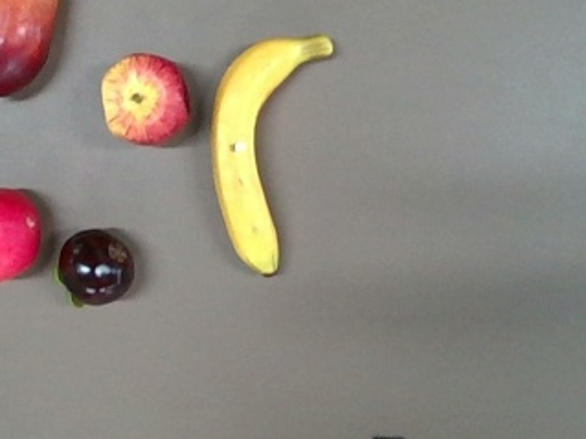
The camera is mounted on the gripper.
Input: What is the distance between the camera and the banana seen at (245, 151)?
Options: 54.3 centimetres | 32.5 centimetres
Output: 54.3 centimetres
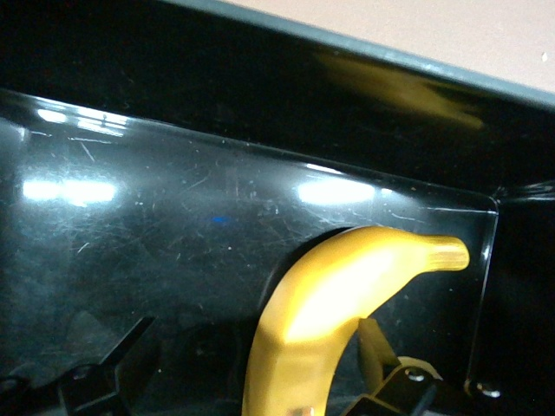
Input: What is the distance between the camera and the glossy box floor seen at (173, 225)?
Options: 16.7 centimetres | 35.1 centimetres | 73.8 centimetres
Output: 16.7 centimetres
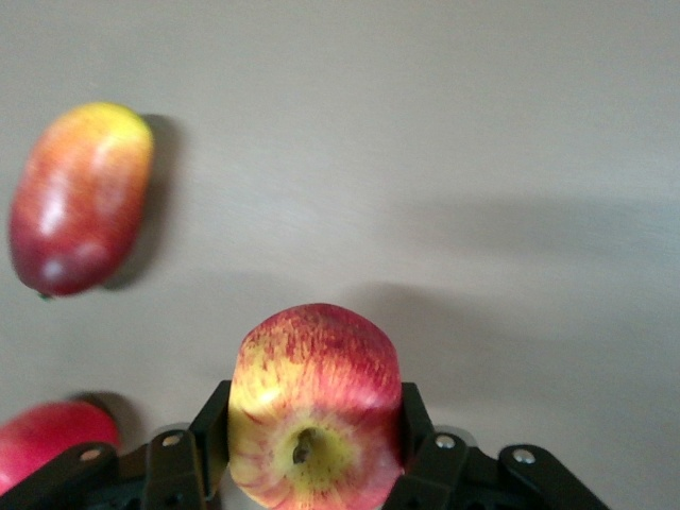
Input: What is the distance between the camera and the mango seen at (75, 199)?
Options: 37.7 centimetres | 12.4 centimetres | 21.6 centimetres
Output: 21.6 centimetres
